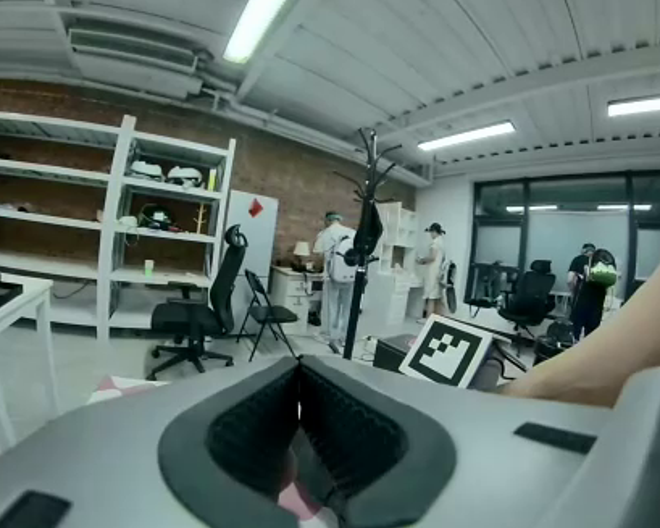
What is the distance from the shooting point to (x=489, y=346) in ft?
0.626

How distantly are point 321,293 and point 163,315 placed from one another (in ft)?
7.284

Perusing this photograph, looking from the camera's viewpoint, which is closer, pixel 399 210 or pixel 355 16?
pixel 355 16

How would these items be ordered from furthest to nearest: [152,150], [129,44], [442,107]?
[442,107] → [152,150] → [129,44]

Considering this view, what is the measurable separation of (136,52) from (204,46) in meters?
0.646

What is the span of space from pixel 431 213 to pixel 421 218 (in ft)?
0.724

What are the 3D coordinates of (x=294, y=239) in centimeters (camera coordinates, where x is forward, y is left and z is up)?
(328.0, 48.1, 32.7)

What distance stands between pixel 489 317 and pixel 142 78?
5981 millimetres

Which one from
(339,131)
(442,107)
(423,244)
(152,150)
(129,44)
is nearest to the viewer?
(129,44)

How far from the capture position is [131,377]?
4.403ft

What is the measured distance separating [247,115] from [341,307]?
2522 mm

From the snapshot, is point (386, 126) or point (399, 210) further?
point (399, 210)

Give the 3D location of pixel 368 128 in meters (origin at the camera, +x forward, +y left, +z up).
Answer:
(3.222, -0.603, 1.952)

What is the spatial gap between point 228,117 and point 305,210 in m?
1.588

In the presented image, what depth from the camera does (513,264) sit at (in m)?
3.916

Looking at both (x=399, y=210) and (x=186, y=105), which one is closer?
(x=186, y=105)

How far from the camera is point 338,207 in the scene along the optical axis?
3612 millimetres

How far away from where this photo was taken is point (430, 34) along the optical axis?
1445 millimetres

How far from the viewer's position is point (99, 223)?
1.512 metres

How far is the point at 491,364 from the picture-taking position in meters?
0.202

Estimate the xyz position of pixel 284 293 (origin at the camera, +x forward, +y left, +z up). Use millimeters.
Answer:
(2798, 518, -343)

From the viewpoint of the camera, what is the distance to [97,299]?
1536 millimetres

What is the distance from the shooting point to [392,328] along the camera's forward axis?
144.09 inches
